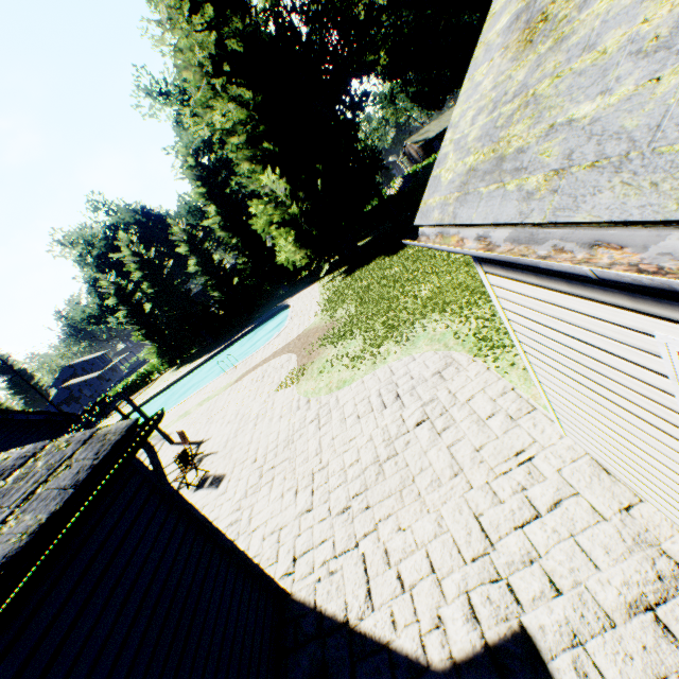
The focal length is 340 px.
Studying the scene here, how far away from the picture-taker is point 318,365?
12.6 metres

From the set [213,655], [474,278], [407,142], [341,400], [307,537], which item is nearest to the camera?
[213,655]

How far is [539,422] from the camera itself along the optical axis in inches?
200

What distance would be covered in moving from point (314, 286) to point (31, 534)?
26.4 m

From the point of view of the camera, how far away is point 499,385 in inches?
245

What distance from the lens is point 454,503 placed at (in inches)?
189

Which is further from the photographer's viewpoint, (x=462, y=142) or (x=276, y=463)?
(x=276, y=463)

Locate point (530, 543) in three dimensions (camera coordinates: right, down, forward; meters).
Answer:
(2.17, 2.32, 3.85)

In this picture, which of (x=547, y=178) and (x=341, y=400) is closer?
(x=547, y=178)

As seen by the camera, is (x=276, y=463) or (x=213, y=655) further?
(x=276, y=463)

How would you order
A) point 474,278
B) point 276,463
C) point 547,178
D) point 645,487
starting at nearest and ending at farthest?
1. point 547,178
2. point 645,487
3. point 276,463
4. point 474,278

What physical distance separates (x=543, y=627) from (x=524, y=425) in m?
2.58

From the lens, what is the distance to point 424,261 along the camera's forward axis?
15.5m

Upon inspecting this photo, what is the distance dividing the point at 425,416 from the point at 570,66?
18.5 feet

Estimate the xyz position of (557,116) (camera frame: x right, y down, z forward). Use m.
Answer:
(1.32, -1.35, 2.06)

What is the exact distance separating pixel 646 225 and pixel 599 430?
9.73 ft

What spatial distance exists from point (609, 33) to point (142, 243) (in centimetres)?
5957

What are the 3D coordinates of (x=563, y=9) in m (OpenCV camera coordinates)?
(1.52, -2.24, 2.30)

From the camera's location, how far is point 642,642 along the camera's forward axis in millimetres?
2805

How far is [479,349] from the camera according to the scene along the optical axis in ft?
24.5

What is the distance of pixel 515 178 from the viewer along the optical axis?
91.6 inches

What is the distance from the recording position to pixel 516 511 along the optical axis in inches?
167

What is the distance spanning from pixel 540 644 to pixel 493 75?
5.27 metres
